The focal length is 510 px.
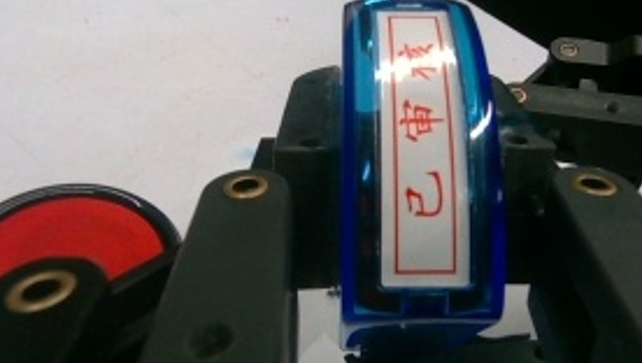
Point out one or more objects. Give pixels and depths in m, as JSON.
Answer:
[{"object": "blue stamp", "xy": [419, 154], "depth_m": 0.079}]

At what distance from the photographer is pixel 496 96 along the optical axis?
0.317 ft

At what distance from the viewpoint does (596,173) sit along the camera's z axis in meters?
0.078

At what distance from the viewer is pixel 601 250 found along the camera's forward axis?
62 mm

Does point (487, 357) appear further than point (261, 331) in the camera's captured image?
Yes

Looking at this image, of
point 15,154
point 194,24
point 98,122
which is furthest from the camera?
point 194,24

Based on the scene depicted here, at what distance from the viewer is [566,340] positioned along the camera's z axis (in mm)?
72

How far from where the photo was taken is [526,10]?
605 millimetres

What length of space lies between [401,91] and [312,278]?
35 millimetres

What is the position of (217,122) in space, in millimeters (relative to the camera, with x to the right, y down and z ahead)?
(-50, -29, 252)

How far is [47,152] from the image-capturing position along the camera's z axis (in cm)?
21.2

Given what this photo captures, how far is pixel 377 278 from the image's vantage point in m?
0.079

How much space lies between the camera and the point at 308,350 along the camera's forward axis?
18.5 cm

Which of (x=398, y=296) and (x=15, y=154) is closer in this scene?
(x=398, y=296)

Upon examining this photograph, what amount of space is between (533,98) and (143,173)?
6.31 inches

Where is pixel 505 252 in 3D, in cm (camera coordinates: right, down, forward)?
(2.9, 1.1, 7.8)

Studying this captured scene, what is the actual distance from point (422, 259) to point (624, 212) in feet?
0.098

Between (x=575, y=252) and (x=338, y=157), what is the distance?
38mm
